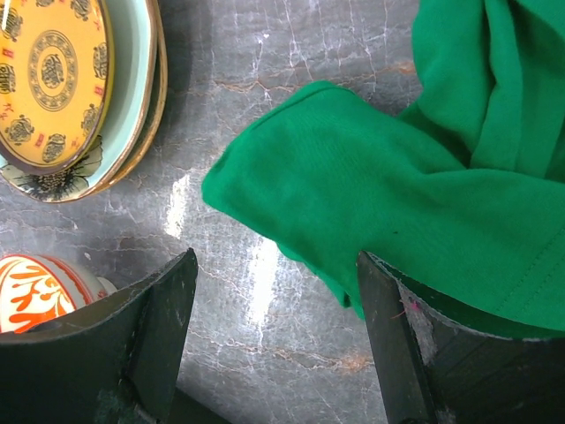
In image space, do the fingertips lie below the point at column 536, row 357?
no
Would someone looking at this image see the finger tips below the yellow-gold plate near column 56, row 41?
yes
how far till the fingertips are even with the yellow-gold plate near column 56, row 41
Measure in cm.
16.6 cm
